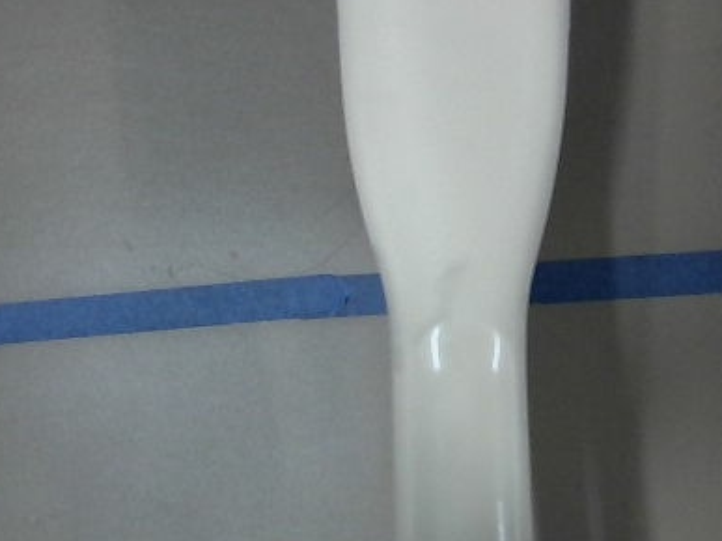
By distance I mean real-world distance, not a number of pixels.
**Tell me how far it is between the spot at 528,204 and the spot at 79,415. No need to be exact.**
131 millimeters

**what depth is the spot at 327,407 at
No need to be exact.**
210 millimeters

**please estimate depth for the spot at 439,277
No need to be exact.**
139 millimeters

